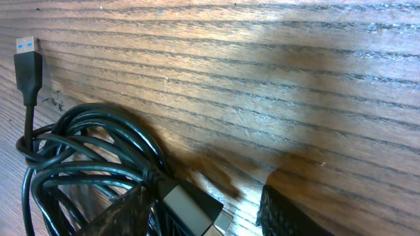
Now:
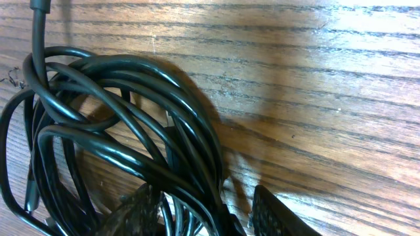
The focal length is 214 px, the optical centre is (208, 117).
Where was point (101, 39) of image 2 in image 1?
[125, 76]
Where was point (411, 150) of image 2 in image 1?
[397, 215]
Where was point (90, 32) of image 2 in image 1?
[117, 69]
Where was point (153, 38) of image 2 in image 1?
[166, 80]
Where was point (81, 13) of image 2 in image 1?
[112, 54]
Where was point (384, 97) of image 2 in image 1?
[368, 157]
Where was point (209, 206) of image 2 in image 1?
moved
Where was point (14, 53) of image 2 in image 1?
[59, 79]
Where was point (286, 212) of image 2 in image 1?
on the gripper
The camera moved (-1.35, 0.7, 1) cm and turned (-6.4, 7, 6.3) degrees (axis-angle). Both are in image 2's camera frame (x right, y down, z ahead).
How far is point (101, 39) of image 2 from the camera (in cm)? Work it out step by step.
Same point in image 1: (125, 76)
Lens distortion: small
Corrected for the turn = (125, 76) rotated by (6.4, -7, -6.3) degrees = (85, 59)
Disparity in y = 59 - 39 = 20 px
Pixels from centre = 59 - 117 = -58 px
Depth = (focal length * move down - pixels from centre * move ahead) / disparity = (214 * 0.7 - (-58) * 1) / 20 = (149.8 - (-58)) / 20 = 207.8 / 20 = 10.4 cm
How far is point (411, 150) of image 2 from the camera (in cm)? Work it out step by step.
Same point in image 1: (397, 215)
Lens distortion: small
Corrected for the turn = (397, 215) rotated by (6.4, -7, -6.3) degrees = (356, 163)
Disparity in x = 356 - 411 = -55 px
Pixels from centre = 356 - 208 = 148 px
Depth = (focal length * move right - pixels from centre * move ahead) / disparity = (214 * (-1.35) - 148 * 1) / (-55) = (-288.9 - 148) / (-55) = -436.9 / (-55) = 7.9 cm
